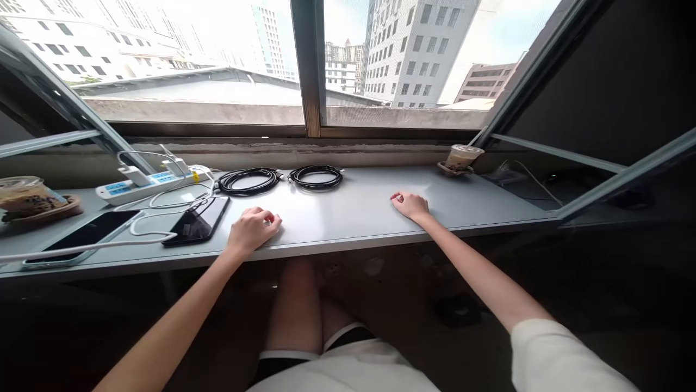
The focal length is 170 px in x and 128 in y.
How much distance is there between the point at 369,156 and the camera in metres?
0.64

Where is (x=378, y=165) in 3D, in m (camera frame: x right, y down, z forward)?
(0.118, -0.157, 0.650)

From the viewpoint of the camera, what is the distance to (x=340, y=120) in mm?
1848

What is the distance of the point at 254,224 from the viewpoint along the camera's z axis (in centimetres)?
31.0

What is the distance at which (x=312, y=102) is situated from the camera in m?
0.51

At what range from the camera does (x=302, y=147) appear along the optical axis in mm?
597

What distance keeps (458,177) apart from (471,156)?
98mm

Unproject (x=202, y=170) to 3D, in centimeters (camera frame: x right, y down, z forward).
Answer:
(-42.3, -10.1, 49.6)

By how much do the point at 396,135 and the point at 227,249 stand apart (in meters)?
0.69

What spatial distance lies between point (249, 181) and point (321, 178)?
219 mm

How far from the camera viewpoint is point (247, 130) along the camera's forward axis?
64.4 centimetres

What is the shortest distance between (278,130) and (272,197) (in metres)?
0.38

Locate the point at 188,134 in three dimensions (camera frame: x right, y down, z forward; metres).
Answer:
(-0.585, -0.305, 0.627)

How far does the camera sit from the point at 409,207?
0.40m

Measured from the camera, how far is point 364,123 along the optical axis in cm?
189.1

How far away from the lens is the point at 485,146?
66.0cm

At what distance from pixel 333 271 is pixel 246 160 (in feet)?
2.85
